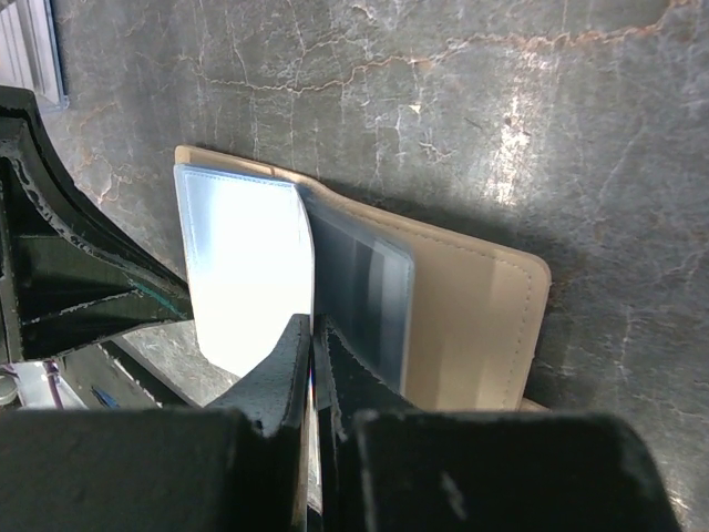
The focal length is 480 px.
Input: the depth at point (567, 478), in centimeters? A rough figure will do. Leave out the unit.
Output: 3
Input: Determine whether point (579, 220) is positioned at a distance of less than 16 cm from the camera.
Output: Yes.
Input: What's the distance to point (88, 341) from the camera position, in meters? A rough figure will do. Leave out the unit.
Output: 0.20
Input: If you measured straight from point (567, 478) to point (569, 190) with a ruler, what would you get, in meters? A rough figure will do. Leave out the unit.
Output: 0.09
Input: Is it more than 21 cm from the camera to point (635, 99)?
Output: No.
